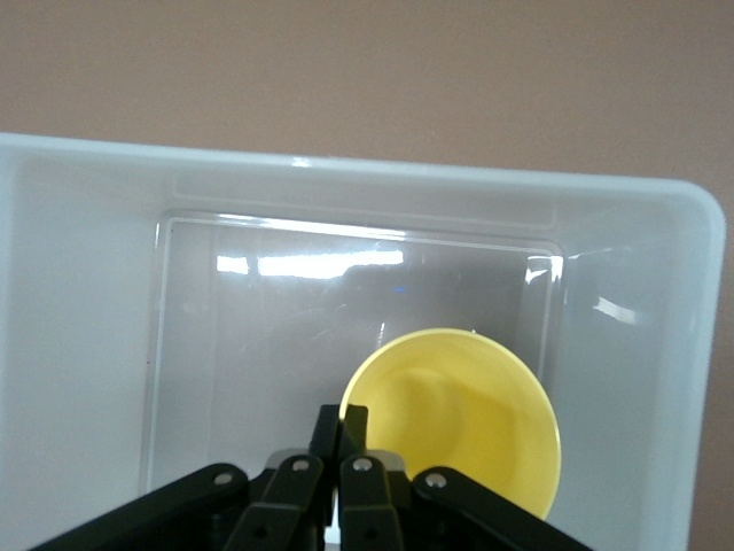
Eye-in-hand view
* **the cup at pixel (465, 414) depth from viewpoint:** 8 inches.
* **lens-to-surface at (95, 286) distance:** 8 inches.
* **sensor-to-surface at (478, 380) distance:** 8 inches.
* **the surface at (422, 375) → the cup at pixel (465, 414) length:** 1 inch.
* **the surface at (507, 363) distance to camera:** 7 inches.
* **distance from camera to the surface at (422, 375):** 9 inches.
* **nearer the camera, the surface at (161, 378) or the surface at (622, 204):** The surface at (622, 204).
